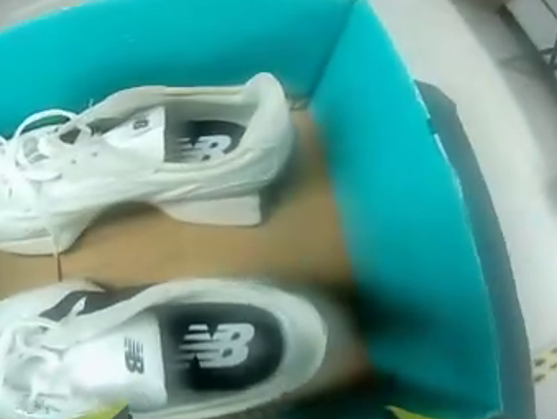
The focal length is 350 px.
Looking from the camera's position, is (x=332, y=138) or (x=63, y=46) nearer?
(x=63, y=46)

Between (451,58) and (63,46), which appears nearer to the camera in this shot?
(63,46)

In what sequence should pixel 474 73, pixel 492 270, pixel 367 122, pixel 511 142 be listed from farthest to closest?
1. pixel 474 73
2. pixel 511 142
3. pixel 492 270
4. pixel 367 122

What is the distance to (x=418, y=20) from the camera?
1711mm

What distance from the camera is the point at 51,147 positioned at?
0.18 m

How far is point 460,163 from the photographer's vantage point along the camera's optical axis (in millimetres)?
389

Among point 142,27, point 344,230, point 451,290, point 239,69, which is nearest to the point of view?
point 451,290

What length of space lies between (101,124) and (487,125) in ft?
5.94

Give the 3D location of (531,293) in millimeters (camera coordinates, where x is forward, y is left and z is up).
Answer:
(1269, -1184, -313)

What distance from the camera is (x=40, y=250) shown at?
24.1 centimetres

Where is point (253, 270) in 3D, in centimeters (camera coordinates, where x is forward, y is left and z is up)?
(28.2, 2.0, -5.0)

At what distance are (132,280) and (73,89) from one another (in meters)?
0.17

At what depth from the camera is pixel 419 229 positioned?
0.658 ft

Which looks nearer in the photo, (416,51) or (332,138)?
(332,138)

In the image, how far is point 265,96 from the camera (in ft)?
0.66

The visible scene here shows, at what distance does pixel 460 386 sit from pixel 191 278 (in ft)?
0.70

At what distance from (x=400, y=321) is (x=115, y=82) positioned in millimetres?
286

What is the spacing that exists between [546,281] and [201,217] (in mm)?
1753

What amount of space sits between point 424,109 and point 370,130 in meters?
0.06

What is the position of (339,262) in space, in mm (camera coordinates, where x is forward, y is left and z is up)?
(297, -53, -45)

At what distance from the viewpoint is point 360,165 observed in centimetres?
26.4

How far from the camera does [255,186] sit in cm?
24.8

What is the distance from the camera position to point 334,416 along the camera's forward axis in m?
0.20
